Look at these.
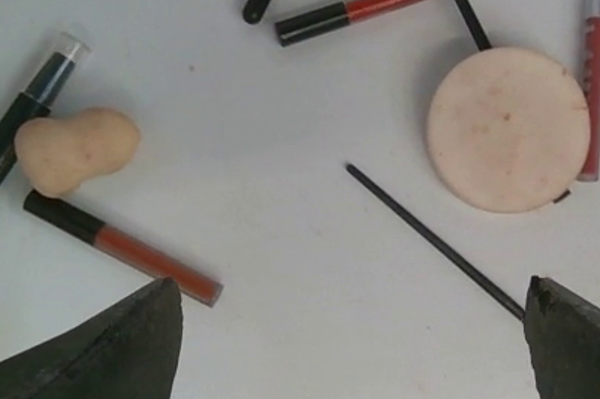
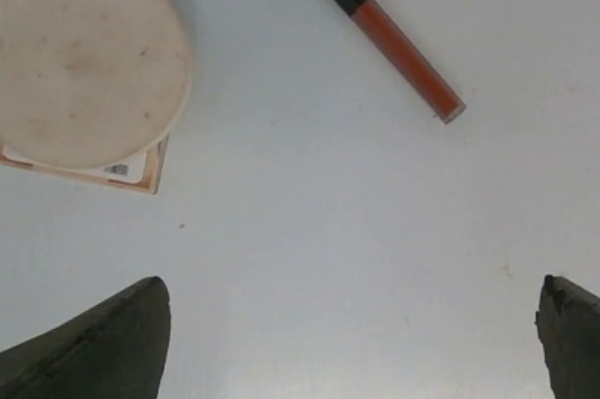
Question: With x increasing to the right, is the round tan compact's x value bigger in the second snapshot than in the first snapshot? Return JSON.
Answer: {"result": "no"}

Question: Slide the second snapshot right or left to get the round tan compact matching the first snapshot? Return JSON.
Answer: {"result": "right"}

